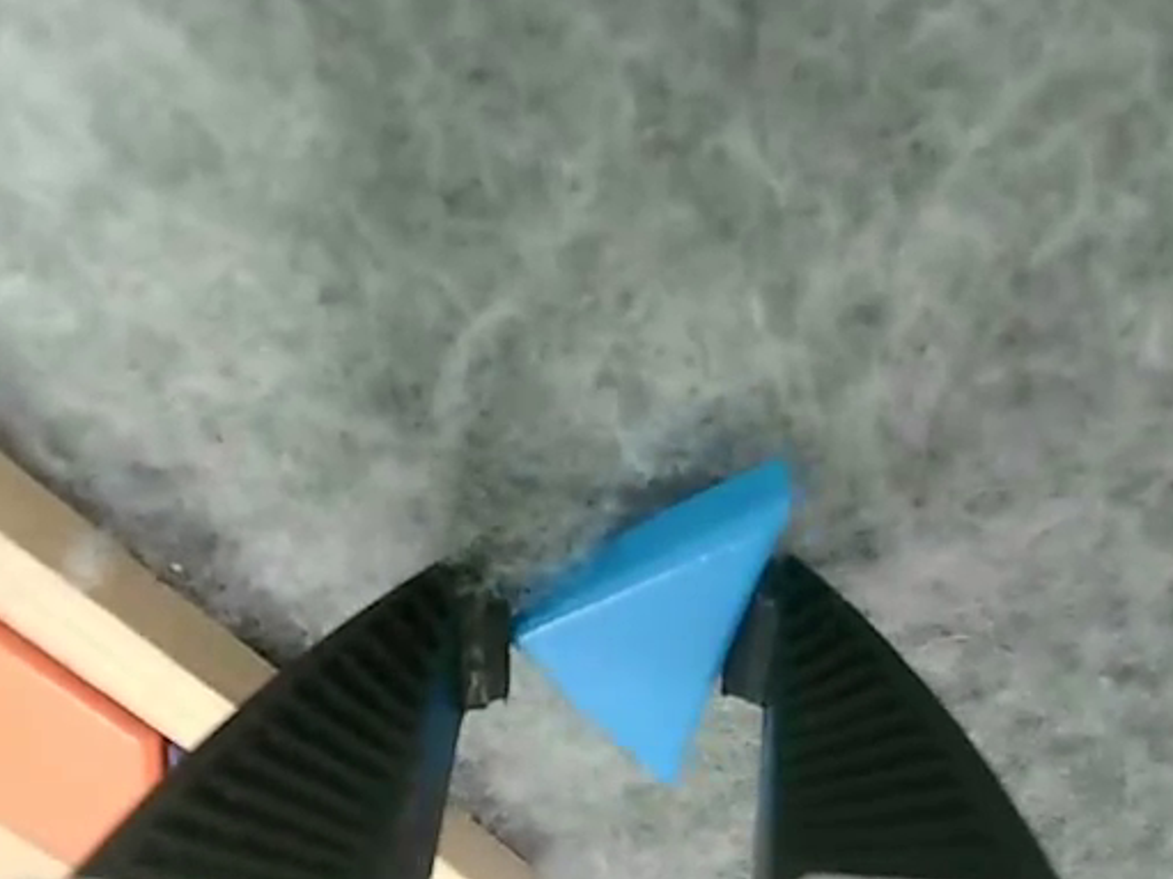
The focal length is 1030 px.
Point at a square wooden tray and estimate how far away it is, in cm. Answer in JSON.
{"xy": [79, 600], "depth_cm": 10.9}
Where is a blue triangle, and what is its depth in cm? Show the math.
Position in the image: (650, 609)
Opposite edges: (584, 563), (738, 629)
Size in pixels = √((738 - 584)² + (629 - 563)²) = 168 px
Real size ≈ 1.8 cm
Distance from the camera = focal length × real size / size in pixels = 1030 × 1.8 / 168 = 11.0 cm
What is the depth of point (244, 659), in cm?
12.2
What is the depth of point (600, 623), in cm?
11.1
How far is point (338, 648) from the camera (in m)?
0.10
